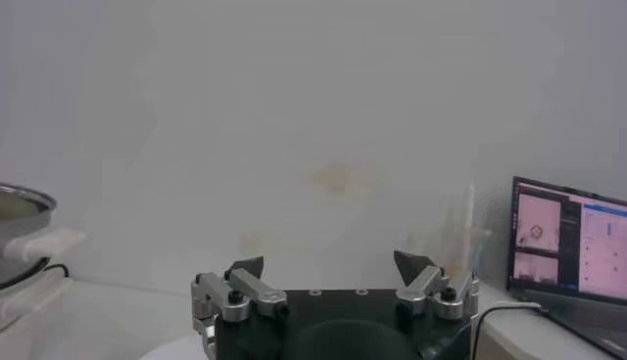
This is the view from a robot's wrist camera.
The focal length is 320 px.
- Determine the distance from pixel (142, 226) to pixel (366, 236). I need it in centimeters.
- Roughly 48.9 cm in a straight line.
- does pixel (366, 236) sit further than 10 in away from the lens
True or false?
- True.
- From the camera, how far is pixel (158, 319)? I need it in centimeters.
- It's roughly 59.4 cm from the lens.
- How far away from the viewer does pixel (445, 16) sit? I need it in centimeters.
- 68.9 cm or so.
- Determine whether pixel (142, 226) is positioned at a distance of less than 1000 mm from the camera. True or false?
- True.
